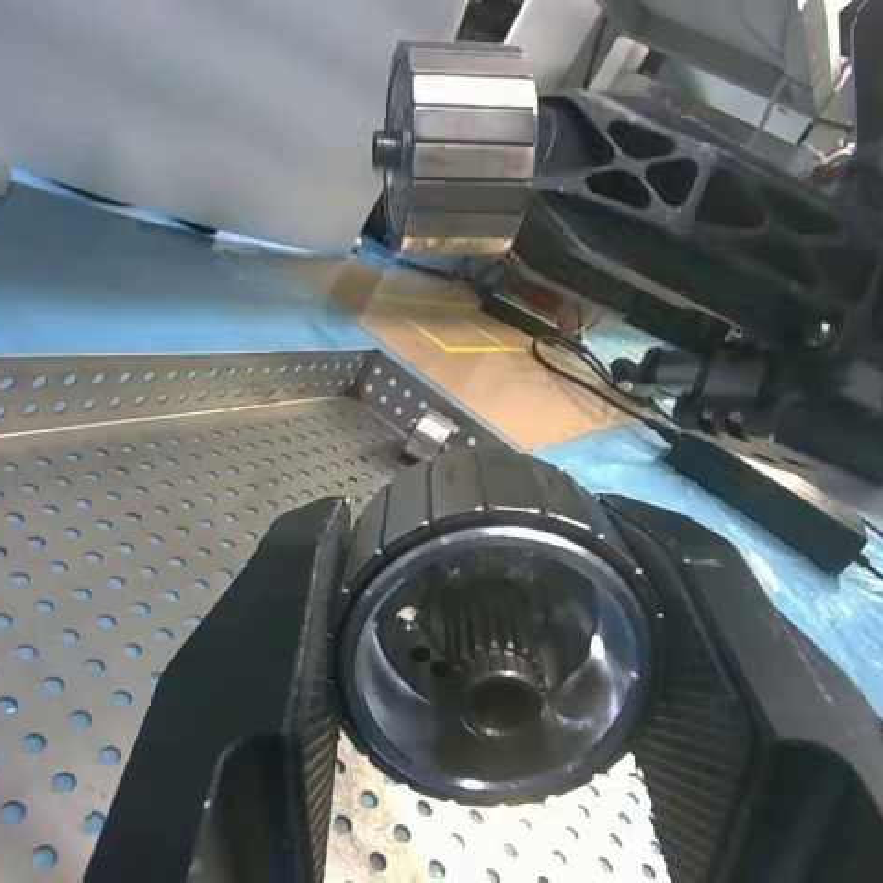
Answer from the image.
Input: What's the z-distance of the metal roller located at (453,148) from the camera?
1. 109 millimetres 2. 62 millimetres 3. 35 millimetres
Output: 1
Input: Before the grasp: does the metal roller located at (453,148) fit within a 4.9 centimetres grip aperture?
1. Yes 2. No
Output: 1
